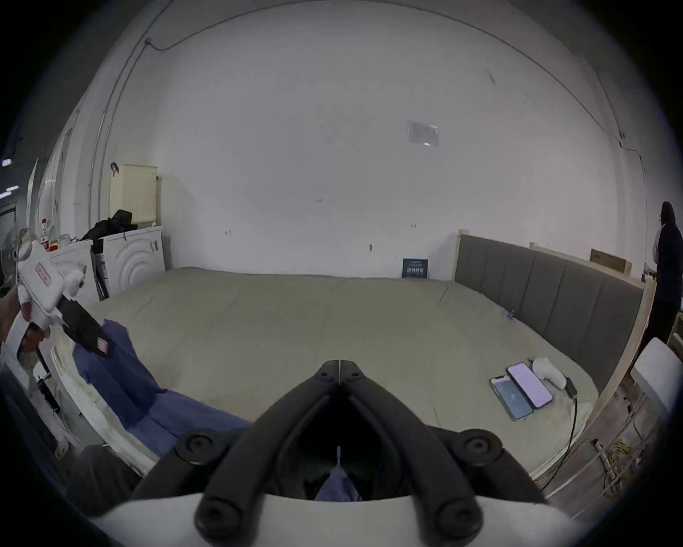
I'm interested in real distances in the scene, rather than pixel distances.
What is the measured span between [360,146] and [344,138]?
11.1cm

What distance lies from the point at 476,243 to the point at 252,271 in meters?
1.441

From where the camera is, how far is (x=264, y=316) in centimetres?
68.7

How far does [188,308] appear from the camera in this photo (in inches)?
26.33

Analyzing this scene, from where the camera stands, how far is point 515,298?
0.629m

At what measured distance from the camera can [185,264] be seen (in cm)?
132.1

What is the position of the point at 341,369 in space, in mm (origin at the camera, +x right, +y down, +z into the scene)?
(0, 49, 97)

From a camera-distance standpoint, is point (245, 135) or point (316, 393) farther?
point (245, 135)

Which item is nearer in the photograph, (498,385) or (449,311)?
(498,385)

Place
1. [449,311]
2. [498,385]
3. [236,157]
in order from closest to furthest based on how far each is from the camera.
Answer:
1. [498,385]
2. [449,311]
3. [236,157]

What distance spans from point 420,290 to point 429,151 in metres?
0.917

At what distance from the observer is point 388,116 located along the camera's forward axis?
3.444 feet

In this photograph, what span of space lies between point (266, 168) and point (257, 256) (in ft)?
1.927

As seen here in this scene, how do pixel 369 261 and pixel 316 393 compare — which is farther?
pixel 369 261

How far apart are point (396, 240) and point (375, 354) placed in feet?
2.970

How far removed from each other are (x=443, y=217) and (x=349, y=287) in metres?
0.804

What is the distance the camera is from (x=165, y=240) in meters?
1.271

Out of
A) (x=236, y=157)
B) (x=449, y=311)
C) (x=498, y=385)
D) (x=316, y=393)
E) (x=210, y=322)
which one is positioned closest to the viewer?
(x=316, y=393)

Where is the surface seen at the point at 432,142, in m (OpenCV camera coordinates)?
(0.611, -0.882, 1.089)

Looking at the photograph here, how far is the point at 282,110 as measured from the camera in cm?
103.2

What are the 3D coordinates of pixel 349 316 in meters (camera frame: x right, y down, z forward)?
(0.028, 0.156, 0.727)

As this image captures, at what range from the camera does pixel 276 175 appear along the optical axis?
116.1 centimetres

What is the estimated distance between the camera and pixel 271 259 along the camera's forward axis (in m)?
1.299
